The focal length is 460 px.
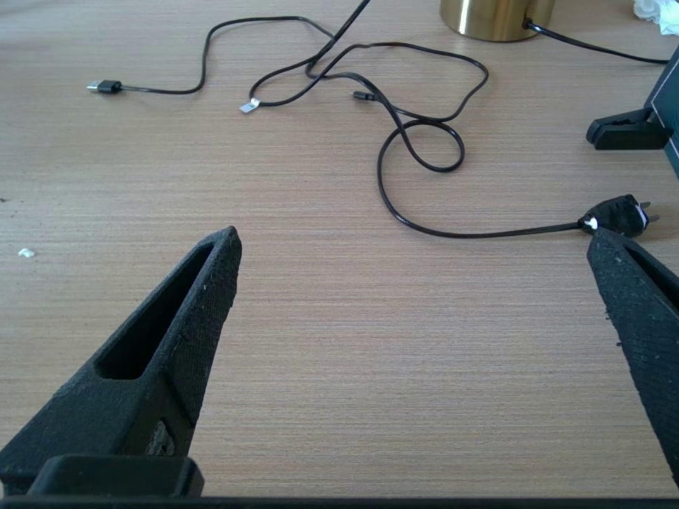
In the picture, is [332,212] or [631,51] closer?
[332,212]

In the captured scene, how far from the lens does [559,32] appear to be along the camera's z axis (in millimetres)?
464

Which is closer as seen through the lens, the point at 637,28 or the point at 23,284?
the point at 23,284

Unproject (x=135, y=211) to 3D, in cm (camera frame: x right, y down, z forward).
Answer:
(-15.8, -3.3, 37.1)

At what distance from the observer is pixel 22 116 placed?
0.445 meters

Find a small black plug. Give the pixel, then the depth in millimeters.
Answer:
[618,215], 313 millimeters

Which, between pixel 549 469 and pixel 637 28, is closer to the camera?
pixel 549 469

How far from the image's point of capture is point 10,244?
36.1cm

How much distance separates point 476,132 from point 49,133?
38.0cm

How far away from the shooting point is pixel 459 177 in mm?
368

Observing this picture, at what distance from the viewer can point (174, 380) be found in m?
0.082

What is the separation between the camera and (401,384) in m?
0.281

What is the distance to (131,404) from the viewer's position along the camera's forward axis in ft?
0.233

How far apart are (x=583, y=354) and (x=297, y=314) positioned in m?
0.190

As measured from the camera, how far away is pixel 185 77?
18.16 inches

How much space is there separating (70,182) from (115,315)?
0.468 feet

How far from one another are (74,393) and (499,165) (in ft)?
1.176

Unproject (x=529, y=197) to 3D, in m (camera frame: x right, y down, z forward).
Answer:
(0.152, -0.046, 0.352)
